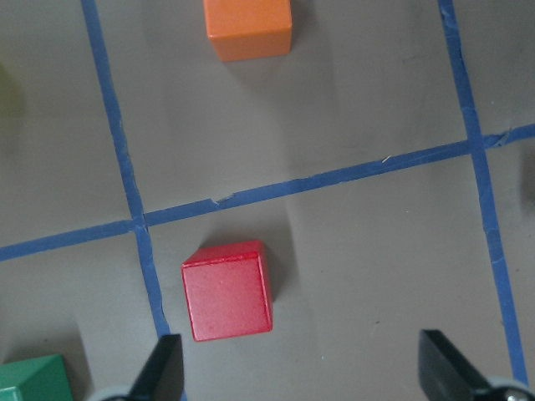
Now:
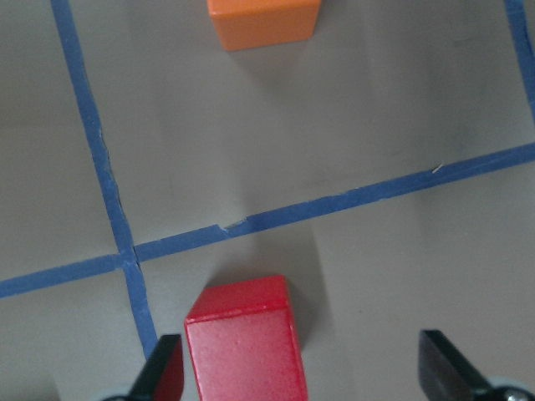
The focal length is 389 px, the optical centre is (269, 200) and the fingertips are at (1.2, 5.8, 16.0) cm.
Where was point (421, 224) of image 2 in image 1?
[372, 203]
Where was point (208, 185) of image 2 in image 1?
[204, 168]
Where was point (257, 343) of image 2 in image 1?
[234, 283]
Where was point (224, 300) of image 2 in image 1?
[212, 253]
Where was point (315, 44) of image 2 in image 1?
[292, 58]
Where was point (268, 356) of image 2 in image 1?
[243, 293]
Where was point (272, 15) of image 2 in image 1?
[256, 38]
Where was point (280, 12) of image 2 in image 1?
[261, 36]
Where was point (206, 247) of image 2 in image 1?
[201, 216]
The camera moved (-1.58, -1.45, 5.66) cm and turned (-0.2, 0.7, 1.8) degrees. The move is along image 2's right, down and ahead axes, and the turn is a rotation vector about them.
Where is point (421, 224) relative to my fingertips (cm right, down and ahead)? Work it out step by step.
Same point in image 1: (372, 203)
Lens distortion: small
With the camera's turn undone = (372, 203) rotated by (0.2, -0.7, -1.8) degrees = (367, 198)
Shift in x = 367 - 421 = -54 px
Pixels from centre = 367 - 269 = 98 px
Depth = (focal length * move right - pixels from centre * move ahead) / shift = (389 * (-1.58) - 98 * 5.66) / (-54) = (-614.62 - 554.68) / (-54) = -1169.3 / (-54) = 21.7 cm
Right of the camera = (x - centre x) * depth / focal length = (421 - 269) * 21.7 / 389 = 8.5 cm
Down from the camera = (y - centre y) * depth / focal length = (224 - 200) * 21.7 / 389 = 1.3 cm
Offset = (right, down, depth) - fingertips = (8.5, 1.3, 21.7) - (1.2, 5.8, 16.0) = (7.3, -4.5, 5.7) cm
Between the fingers? no
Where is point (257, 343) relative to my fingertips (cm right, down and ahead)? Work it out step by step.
Same point in image 1: (234, 283)
Lens distortion: small
With the camera's turn undone = (234, 283) rotated by (0.2, -0.7, -1.8) degrees = (232, 283)
Shift in y = 283 - 343 = -60 px
Pixels from centre = 283 - 200 = 83 px
Depth = (focal length * move down - pixels from centre * move ahead) / shift = (389 * (-1.45) - 83 * 5.66) / (-60) = (-564.05 - 469.78) / (-60) = -1033.83 / (-60) = 17.2 cm
Right of the camera = (x - centre x) * depth / focal length = (257 - 269) * 17.2 / 389 = -0.5 cm
Down from the camera = (y - centre y) * depth / focal length = (343 - 200) * 17.2 / 389 = 6.3 cm
Offset = (right, down, depth) - fingertips = (-0.5, 6.3, 17.2) - (1.2, 5.8, 16.0) = (-1.7, 0.5, 1.2) cm
Between the fingers? maybe
